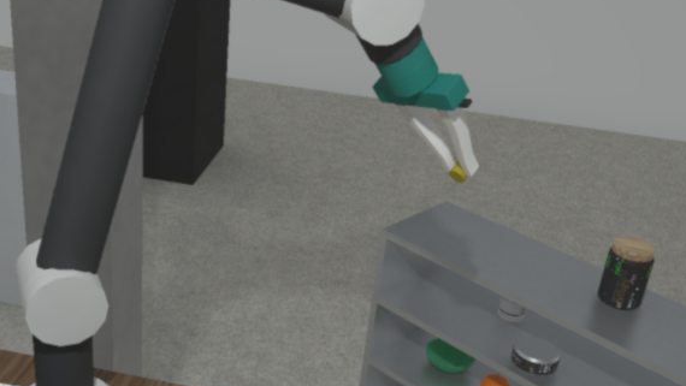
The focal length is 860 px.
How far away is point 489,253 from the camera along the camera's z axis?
168.2 centimetres

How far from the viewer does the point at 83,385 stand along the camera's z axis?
95.6cm

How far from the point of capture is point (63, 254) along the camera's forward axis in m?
0.875

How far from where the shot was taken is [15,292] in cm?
266.8

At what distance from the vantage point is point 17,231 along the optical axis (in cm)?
257.2

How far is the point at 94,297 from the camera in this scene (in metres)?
0.893

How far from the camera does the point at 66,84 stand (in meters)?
1.576

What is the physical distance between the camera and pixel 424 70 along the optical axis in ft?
3.194

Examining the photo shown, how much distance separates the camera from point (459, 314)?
5.761 feet
